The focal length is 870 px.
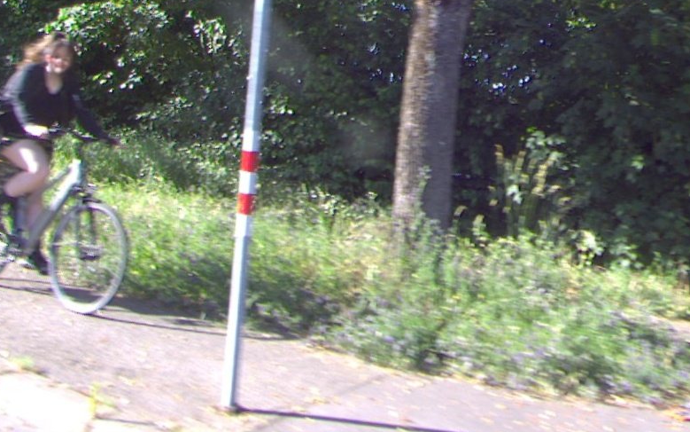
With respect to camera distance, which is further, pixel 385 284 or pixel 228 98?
pixel 228 98

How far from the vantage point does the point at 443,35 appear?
672cm

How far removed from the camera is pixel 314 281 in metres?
6.68

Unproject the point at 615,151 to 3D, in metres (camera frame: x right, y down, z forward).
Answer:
(3.61, -0.82, 11.29)

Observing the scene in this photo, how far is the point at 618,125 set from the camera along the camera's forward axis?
9.58 m

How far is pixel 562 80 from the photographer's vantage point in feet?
35.7

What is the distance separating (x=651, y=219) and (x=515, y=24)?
3.31m

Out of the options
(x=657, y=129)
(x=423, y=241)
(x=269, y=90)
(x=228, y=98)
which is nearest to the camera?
(x=423, y=241)

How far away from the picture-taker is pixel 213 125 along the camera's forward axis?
43.8ft

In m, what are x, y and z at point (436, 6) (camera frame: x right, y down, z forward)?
(0.71, -1.56, 6.67)

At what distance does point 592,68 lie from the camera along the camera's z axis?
900 cm

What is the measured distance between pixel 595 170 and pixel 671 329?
300 centimetres

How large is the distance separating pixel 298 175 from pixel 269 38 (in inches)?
81.8

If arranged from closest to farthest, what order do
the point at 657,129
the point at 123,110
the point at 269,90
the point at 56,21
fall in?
1. the point at 657,129
2. the point at 269,90
3. the point at 56,21
4. the point at 123,110

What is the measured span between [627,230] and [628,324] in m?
3.36

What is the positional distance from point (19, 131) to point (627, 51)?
6.41 meters

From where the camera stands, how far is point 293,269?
694 cm

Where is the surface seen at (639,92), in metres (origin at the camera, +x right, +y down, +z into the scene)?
(3.28, -1.31, 9.35)

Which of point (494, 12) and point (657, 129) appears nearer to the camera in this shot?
point (657, 129)

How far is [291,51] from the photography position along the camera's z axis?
15178 millimetres

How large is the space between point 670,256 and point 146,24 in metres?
9.58

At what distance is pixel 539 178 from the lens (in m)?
10.3

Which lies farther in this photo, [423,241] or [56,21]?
[56,21]
